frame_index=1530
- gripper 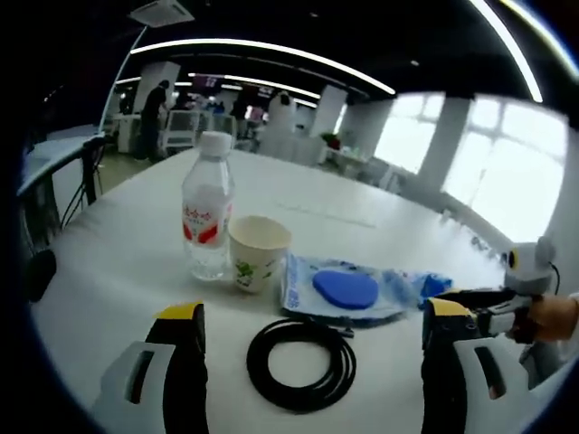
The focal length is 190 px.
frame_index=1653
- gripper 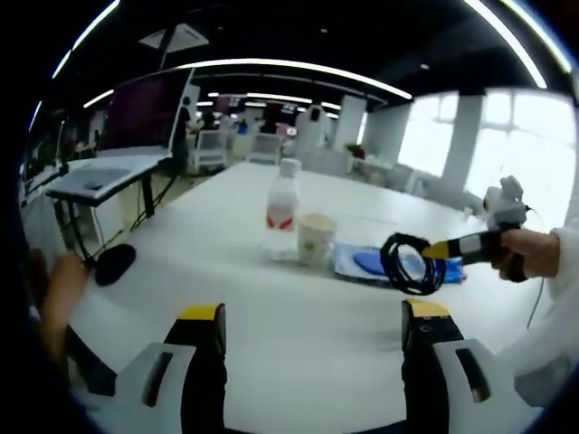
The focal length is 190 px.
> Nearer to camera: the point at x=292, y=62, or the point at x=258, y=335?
That would be the point at x=258, y=335.
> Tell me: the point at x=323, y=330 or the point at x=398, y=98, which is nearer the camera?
It's the point at x=323, y=330.
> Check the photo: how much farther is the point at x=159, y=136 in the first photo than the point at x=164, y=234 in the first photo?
Depth difference is 70.3 inches.
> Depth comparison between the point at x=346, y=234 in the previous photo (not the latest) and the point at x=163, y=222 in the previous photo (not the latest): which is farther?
The point at x=346, y=234 in the previous photo (not the latest) is farther.
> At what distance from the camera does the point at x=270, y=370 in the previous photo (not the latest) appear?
5.8 inches, roughly.
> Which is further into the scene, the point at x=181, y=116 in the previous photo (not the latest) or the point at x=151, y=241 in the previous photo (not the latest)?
The farther one is the point at x=181, y=116 in the previous photo (not the latest).
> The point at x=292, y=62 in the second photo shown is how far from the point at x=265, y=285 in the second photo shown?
Close to 178.3 inches.
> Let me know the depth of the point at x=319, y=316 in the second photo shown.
Maybe 9.8 inches.
